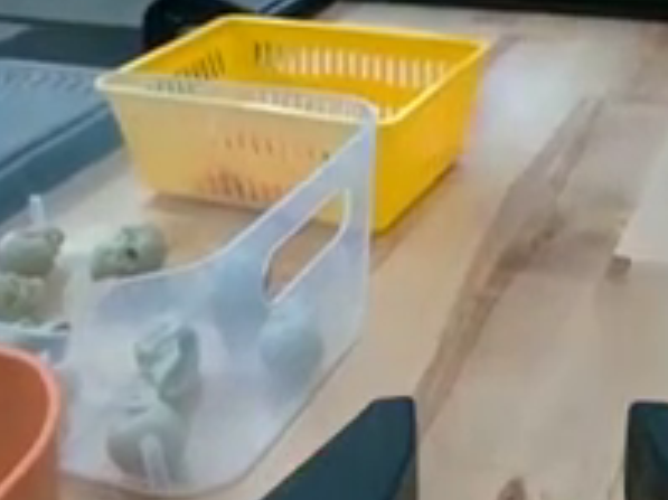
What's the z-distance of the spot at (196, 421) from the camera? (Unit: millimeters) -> 318 mm
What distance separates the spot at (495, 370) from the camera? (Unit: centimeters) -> 37.6 cm
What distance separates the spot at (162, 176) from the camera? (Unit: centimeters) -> 51.0 cm
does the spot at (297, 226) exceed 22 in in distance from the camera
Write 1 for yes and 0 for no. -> 0
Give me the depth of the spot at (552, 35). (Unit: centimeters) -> 69.7 cm
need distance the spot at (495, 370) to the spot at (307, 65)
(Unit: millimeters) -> 243 mm
